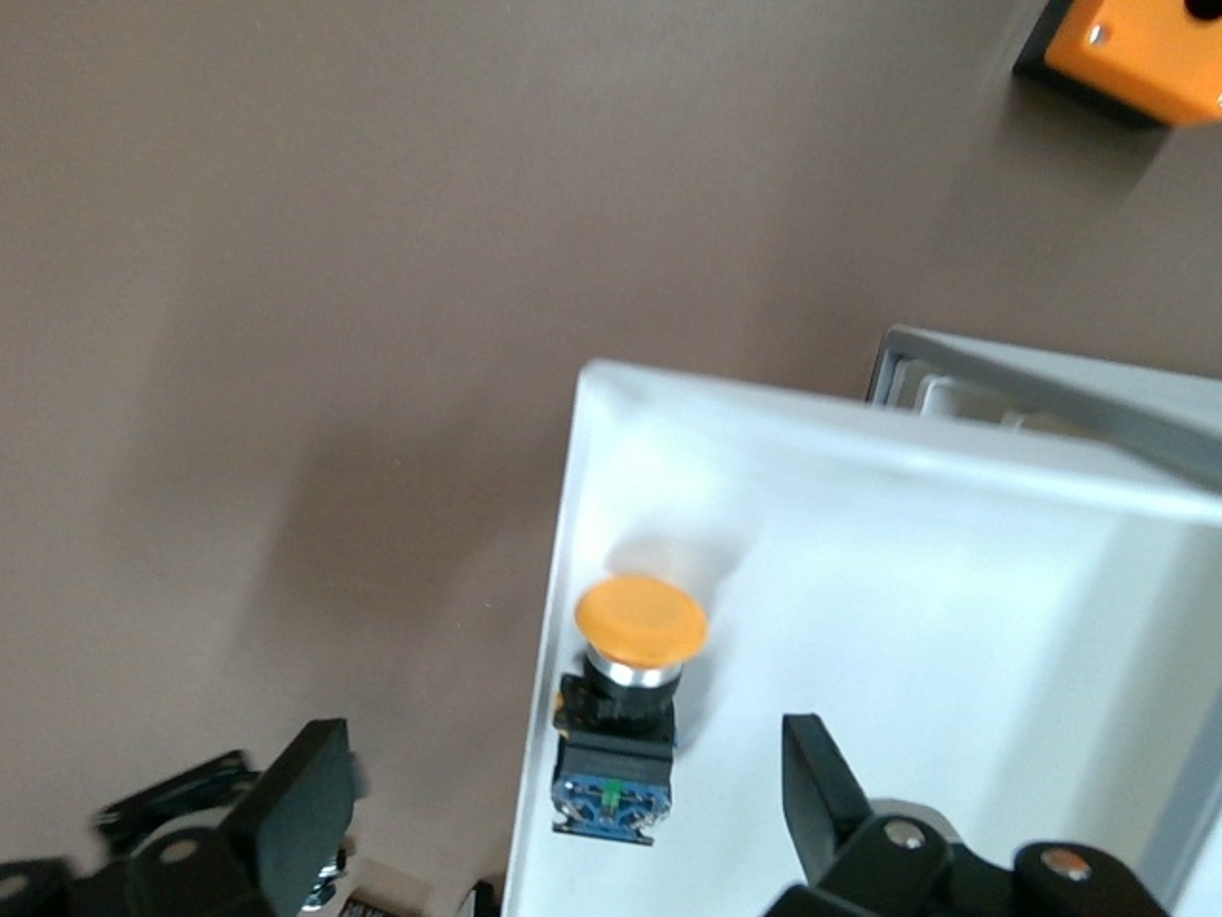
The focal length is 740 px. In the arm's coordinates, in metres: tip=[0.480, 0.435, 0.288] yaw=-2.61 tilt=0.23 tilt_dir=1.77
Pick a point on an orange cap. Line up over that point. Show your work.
Orange cap: at (642, 621)
Spot straight below the gripper: (586, 627)
Gap right in the image ≈ 0.015 m
Gap up in the image ≈ 0.000 m
Image right, in the arm's axes = (cos(yaw), sin(yaw)) = (cos(-2.61), sin(-2.61)) = (-0.862, -0.507)
Image up, in the arm's axes = (-sin(yaw), cos(yaw)) = (0.507, -0.862)
Move = gap right × image right + gap up × image up = 0.015 × (-0.862, -0.507) + 0.000 × (0.507, -0.862) = (-0.013, -0.008) m
Goal = tip + move = (0.480, 0.435) + (-0.013, -0.008) = (0.467, 0.427) m
Length of the move = √((-0.013)² + (-0.008)²) = 0.015 m
Lined up already (within 0.02 m)? 0.015 < 0.02, so yes
